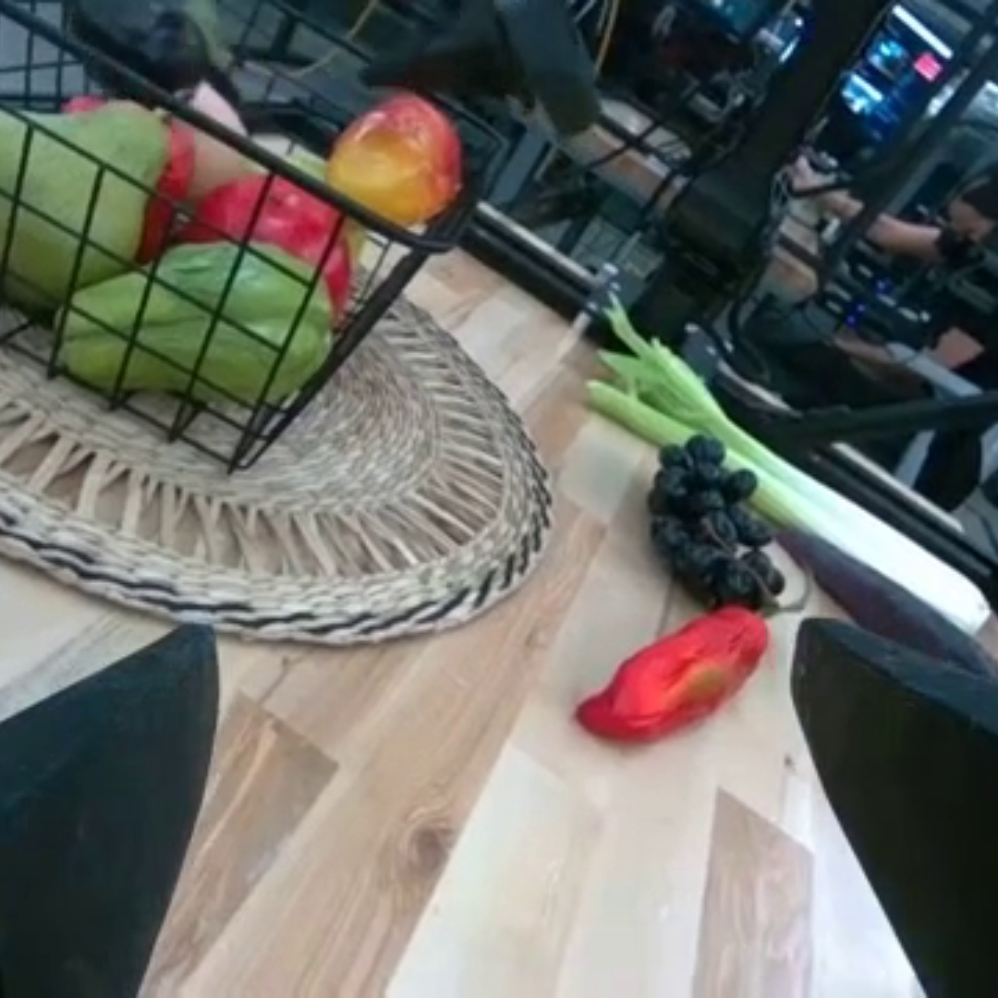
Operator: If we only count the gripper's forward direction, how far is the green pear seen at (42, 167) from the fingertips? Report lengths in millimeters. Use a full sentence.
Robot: Along the tool axis, the green pear seen at (42, 167) sits beyond the tool tip by 261 mm.
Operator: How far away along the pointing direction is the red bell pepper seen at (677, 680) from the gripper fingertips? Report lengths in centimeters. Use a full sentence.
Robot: Along the gripper's pointing direction, the red bell pepper seen at (677, 680) lies ahead of the fingertips by 21.6 cm.
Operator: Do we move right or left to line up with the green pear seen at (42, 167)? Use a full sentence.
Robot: To line up with the green pear seen at (42, 167), the gripper must shift left.
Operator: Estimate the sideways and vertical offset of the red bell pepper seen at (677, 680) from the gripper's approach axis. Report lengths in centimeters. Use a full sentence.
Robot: It's 9.0 cm right and 13.1 cm down in the gripper's frame.
